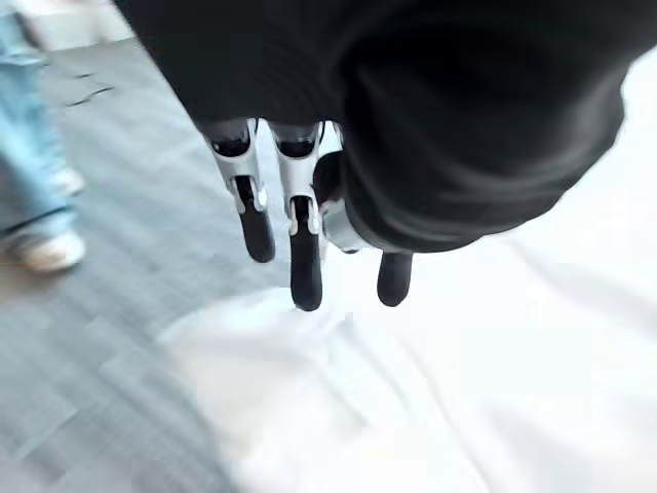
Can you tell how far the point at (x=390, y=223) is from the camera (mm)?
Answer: 75 millimetres.
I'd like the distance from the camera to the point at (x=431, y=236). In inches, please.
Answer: 3.1 inches.
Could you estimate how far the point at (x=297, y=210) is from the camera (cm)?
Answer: 14.3 centimetres.
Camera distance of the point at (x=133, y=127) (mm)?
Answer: 1036 millimetres.
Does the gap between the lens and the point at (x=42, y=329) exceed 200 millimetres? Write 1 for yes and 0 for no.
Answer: 1
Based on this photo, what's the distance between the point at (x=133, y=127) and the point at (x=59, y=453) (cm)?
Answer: 96.3 centimetres.
